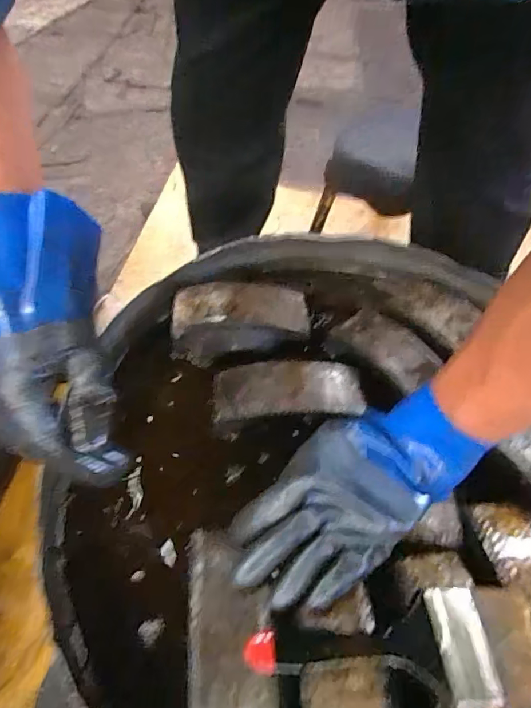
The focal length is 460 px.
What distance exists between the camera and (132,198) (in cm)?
127.5

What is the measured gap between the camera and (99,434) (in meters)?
0.304

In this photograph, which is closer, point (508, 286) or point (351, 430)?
point (508, 286)

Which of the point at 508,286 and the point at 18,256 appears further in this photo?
the point at 18,256

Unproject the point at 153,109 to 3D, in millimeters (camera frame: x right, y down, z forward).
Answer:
(-418, -915, 1620)

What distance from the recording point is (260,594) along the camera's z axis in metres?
0.367

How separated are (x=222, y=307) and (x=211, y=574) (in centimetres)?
27.2

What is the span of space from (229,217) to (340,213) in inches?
22.95

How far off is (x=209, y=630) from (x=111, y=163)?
137.0 cm

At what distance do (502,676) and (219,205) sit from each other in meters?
0.712

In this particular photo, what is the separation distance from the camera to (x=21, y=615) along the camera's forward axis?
708mm

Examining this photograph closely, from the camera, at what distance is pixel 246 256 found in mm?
593

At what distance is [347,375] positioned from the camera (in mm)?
501

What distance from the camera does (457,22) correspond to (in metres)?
0.563

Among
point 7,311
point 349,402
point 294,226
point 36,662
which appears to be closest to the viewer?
point 7,311

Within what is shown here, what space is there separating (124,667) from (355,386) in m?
0.341

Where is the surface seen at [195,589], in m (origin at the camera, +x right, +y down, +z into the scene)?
(-0.055, 0.181, 0.367)

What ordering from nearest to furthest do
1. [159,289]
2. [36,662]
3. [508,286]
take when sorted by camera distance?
1. [508,286]
2. [159,289]
3. [36,662]

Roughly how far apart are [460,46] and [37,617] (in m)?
1.001

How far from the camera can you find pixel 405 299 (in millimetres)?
566

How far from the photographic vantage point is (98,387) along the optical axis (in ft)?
1.015

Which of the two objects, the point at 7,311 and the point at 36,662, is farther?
the point at 36,662

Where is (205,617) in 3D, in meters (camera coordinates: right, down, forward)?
(-0.046, 0.196, 0.355)
